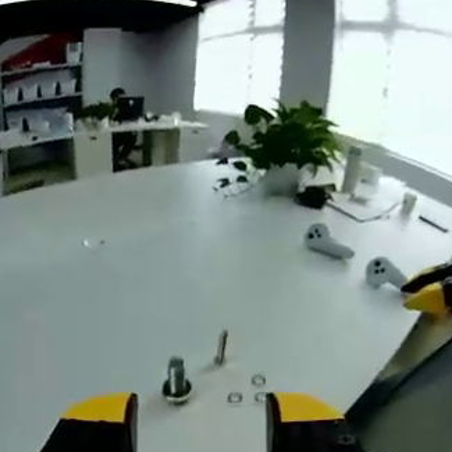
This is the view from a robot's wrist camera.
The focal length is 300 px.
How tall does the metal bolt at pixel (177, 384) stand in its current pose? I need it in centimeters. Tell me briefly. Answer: Its top is 6.9 cm up.
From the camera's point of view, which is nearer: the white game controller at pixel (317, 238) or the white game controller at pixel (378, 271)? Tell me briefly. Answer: The white game controller at pixel (378, 271) is closest.
